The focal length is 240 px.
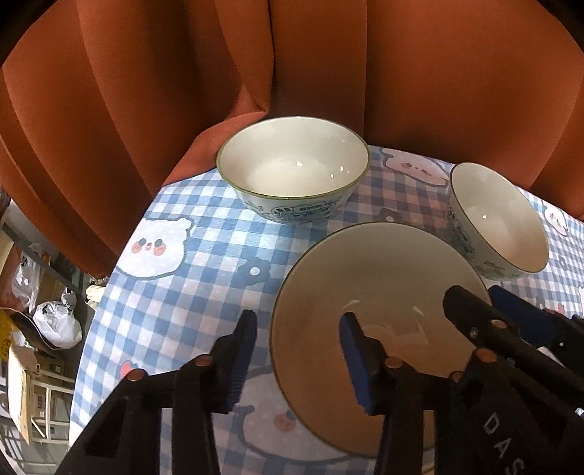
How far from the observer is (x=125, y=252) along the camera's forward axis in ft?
0.715

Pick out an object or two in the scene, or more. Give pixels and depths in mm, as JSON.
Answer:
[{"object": "checked tablecloth", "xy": [178, 294], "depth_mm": 187}]

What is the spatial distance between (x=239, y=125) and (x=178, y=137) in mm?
143

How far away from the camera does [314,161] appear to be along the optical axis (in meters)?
0.230

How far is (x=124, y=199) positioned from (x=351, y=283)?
1.442 feet

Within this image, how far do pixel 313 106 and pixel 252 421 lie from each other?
0.328 meters

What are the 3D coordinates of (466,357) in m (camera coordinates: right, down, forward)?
(0.104, 0.069, 0.097)

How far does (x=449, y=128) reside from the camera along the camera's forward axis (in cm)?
24.5

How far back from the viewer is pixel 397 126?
27.2 cm

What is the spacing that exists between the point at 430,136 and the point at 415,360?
0.952 ft

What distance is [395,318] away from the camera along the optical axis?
14.3 centimetres

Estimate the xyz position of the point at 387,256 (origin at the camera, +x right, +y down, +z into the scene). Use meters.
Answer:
(0.058, 0.011, 0.136)

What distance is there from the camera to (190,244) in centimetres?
21.9

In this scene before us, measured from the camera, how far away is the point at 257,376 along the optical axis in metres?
0.147

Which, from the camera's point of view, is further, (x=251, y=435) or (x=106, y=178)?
(x=106, y=178)

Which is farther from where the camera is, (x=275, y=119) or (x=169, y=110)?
(x=169, y=110)

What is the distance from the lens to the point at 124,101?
0.712 feet
